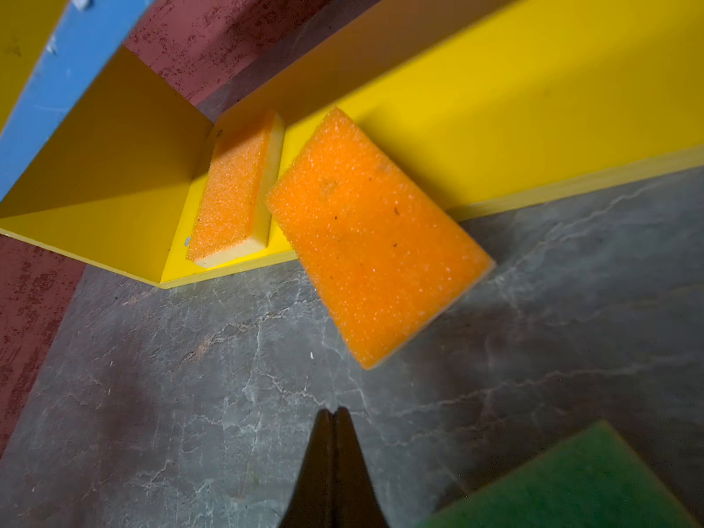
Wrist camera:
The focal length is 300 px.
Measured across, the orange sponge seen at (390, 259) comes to 65 mm.
